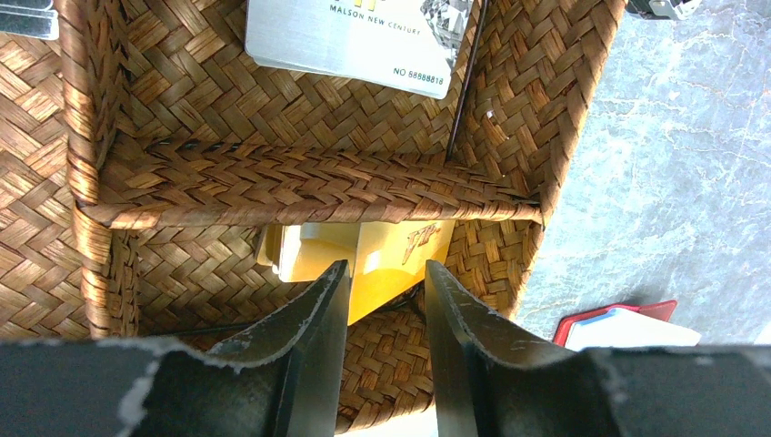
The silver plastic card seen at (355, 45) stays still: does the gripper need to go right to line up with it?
Nope
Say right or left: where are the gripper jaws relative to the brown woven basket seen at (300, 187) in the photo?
Right
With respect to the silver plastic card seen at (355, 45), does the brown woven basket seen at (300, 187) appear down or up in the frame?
Down
